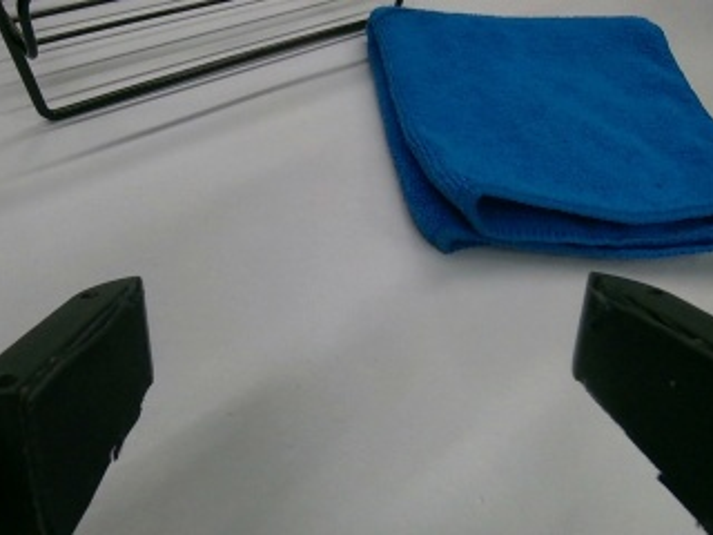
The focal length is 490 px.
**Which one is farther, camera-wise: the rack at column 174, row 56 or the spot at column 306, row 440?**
The rack at column 174, row 56

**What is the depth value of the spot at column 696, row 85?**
29.2 centimetres

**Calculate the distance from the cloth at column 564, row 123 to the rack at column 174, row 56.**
18.4 centimetres

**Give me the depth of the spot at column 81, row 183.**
17.2 centimetres

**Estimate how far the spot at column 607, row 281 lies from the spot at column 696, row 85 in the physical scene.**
27.2 centimetres

